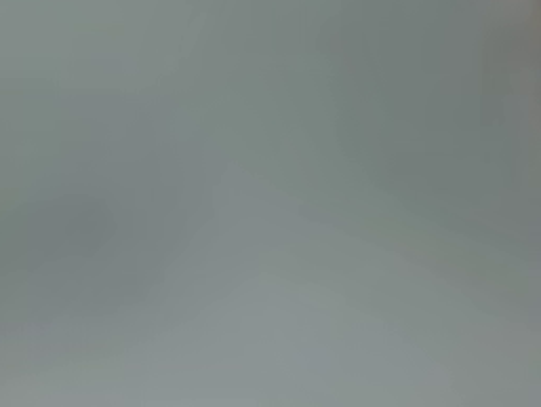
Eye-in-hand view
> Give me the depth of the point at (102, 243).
about 33.9 cm
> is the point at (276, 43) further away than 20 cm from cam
yes
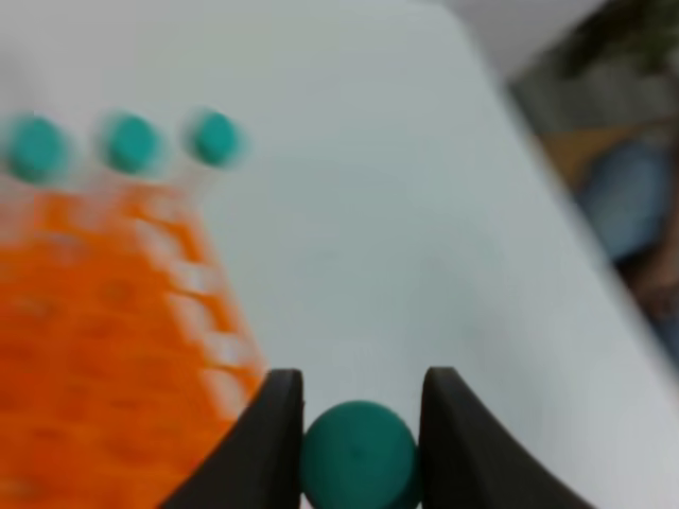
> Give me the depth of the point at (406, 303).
about 44.8 cm
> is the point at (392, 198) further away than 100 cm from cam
no
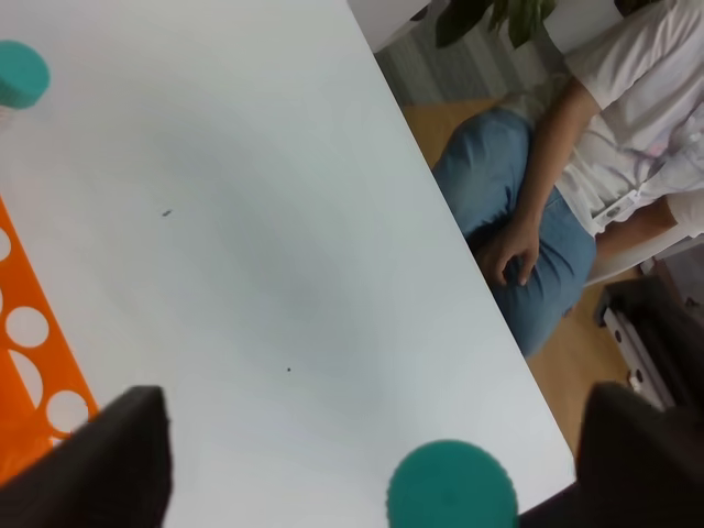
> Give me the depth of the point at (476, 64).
about 235.9 cm
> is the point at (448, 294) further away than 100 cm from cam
no
